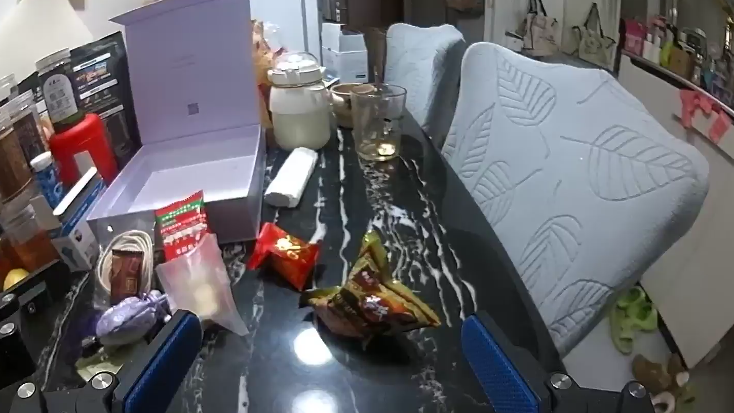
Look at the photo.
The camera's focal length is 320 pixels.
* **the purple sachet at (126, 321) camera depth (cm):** 20.7
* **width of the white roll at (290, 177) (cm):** 4.4
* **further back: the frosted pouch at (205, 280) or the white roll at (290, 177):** white roll
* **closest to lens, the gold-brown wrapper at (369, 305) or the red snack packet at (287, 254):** gold-brown wrapper
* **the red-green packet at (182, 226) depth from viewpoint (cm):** 30.0
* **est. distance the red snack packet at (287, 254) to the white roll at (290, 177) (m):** 0.159
